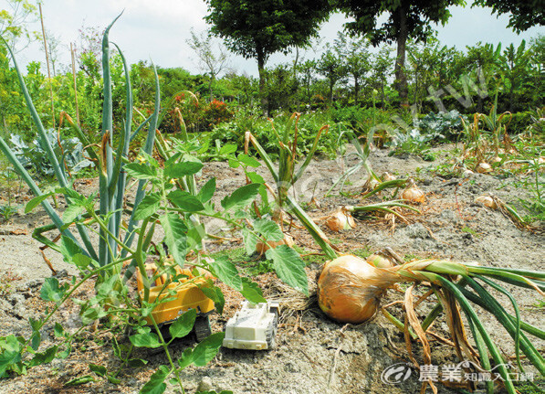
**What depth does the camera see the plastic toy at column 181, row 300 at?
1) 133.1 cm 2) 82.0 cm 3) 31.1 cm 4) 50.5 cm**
4) 50.5 cm

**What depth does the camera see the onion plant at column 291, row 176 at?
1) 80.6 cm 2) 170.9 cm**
1) 80.6 cm

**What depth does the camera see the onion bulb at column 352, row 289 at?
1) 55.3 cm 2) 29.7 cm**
1) 55.3 cm

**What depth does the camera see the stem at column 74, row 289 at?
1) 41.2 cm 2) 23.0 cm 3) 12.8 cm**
1) 41.2 cm

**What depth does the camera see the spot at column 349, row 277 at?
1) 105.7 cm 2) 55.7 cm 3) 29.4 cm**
2) 55.7 cm

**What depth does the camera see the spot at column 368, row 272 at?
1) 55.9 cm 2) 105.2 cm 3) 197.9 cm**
1) 55.9 cm

